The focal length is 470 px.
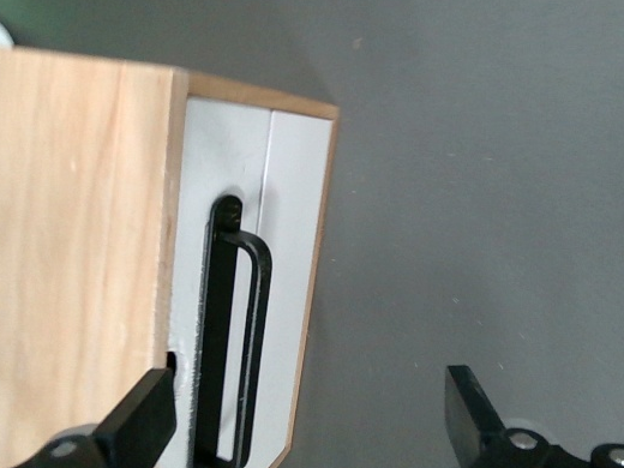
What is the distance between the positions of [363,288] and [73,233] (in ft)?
0.797

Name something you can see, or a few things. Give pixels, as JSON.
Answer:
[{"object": "wire handle", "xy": [232, 343]}]

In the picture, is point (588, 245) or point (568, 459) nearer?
point (568, 459)

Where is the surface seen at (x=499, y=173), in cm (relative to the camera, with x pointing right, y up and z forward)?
(14.8, 4.8, 35.6)

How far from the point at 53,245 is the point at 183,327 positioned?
0.085 m

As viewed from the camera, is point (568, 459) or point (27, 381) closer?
point (568, 459)

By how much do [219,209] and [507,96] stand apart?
0.771ft

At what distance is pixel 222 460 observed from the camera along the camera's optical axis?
0.313 metres

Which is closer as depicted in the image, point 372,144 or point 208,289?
point 208,289

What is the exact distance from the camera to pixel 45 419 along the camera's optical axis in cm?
29.4

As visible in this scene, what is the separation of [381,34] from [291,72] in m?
0.088

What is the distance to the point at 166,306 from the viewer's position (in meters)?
0.249

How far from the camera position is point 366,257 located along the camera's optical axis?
0.414 meters

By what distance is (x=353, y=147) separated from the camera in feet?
1.325

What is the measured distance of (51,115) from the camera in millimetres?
253

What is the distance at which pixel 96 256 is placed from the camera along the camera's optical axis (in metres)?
0.254

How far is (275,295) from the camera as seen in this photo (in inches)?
14.50

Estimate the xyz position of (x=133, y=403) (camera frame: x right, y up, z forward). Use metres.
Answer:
(-0.049, -0.047, 0.132)
